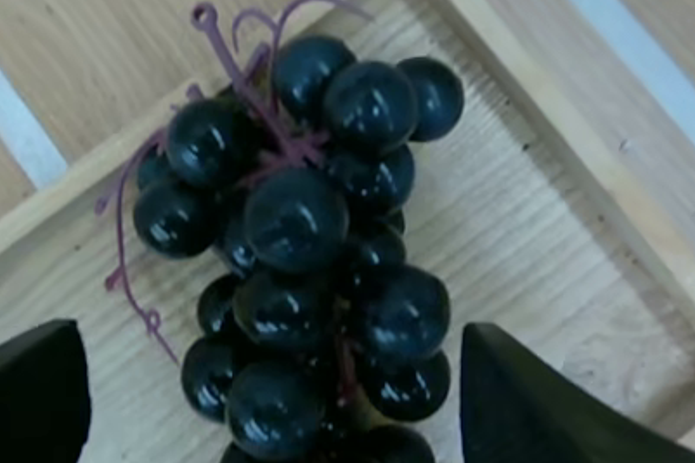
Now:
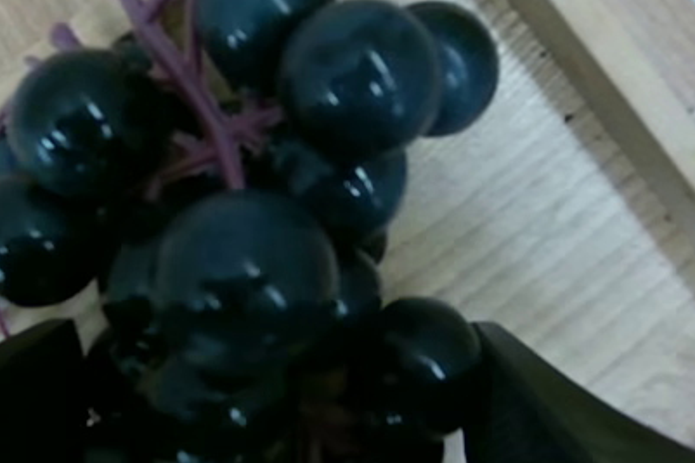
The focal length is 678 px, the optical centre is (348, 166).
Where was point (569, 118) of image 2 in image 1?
[526, 147]
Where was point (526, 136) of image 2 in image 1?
[495, 159]
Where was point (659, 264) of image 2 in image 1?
[595, 252]
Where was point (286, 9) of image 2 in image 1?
[327, 71]
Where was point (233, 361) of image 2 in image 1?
[286, 264]
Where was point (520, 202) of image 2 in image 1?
[492, 206]
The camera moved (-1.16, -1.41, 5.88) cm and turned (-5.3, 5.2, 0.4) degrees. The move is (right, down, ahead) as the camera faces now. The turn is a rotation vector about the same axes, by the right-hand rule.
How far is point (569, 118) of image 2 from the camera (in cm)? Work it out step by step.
Match in image 1: (526, 147)
Lens distortion: small
Corrected for the turn = (526, 147) rotated by (5.3, -5.2, -0.4) degrees = (462, 84)
Shift in x = 462 - 569 = -107 px
Pixels from centre = 462 - 348 = 114 px
Depth = (focal length * move right - pixels from centre * move ahead) / shift = (678 * (-1.16) - 114 * 5.88) / (-107) = (-786.48 - 670.32) / (-107) = -1456.8 / (-107) = 13.6 cm
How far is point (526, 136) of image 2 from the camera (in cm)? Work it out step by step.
Match in image 1: (495, 159)
Lens distortion: small
Corrected for the turn = (495, 159) rotated by (5.3, -5.2, -0.4) degrees = (432, 96)
Shift in x = 432 - 526 = -94 px
Pixels from centre = 432 - 348 = 84 px
Depth = (focal length * move right - pixels from centre * move ahead) / shift = (678 * (-1.16) - 84 * 5.88) / (-94) = (-786.48 - 493.92) / (-94) = -1280.4 / (-94) = 13.6 cm
